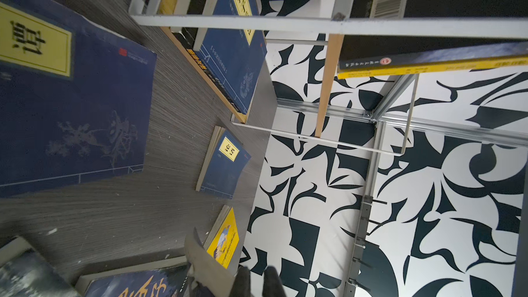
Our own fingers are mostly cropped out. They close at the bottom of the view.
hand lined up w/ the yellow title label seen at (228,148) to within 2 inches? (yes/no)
no
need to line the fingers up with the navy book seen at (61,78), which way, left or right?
left
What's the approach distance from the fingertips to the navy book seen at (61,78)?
around 4.0 inches
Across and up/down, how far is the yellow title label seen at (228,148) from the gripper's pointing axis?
left: 2.2 inches / down: 2.9 inches
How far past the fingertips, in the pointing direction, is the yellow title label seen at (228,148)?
around 13.9 inches
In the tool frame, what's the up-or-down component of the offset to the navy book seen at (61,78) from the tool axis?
up: 3.1 inches
